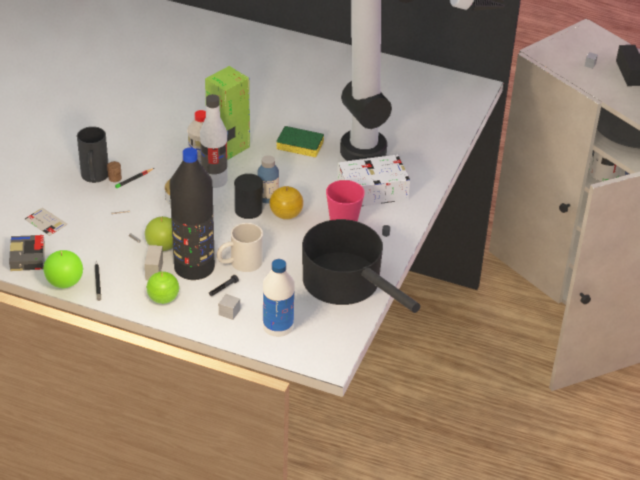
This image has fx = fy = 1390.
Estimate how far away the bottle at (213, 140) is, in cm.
310.1
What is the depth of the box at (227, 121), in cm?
329.4
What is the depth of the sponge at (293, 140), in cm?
338.0
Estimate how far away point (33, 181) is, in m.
3.183
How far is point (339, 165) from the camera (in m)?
3.162
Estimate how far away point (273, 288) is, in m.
2.750
